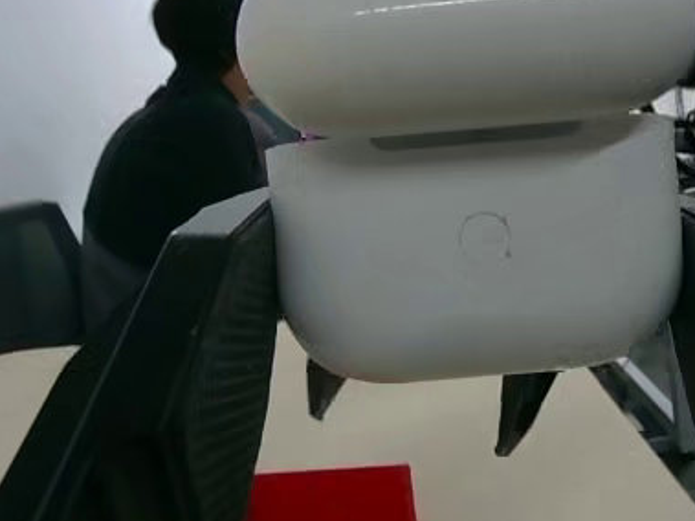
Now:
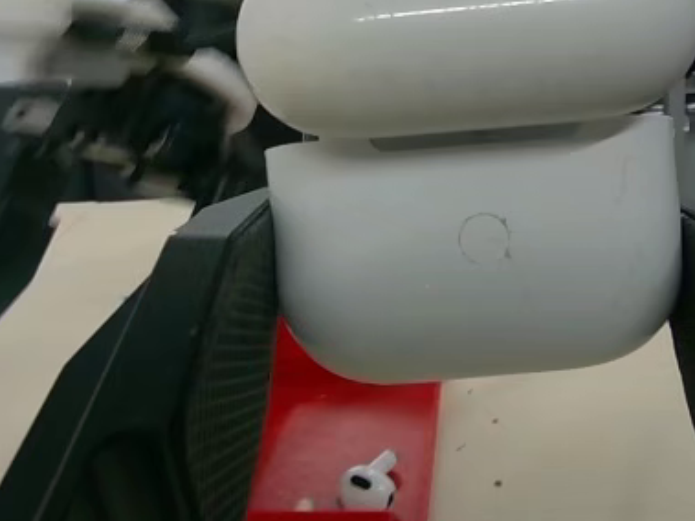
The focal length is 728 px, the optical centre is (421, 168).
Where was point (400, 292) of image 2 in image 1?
moved
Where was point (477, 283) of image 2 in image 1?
moved
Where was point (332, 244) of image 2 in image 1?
moved
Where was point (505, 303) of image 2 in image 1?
moved
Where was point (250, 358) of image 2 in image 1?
on the gripper
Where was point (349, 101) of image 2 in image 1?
moved
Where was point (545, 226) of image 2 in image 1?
moved
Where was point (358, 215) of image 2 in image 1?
moved
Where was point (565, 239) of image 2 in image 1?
moved
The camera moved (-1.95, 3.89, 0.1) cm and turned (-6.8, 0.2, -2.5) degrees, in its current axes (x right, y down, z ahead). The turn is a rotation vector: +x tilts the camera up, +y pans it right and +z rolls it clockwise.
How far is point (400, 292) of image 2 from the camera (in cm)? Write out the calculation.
In image 1: it moved, so can't triangulate
Depth ≈ 8.4 cm
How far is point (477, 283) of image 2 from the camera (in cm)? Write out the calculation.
In image 1: it moved, so can't triangulate
Depth ≈ 8.4 cm
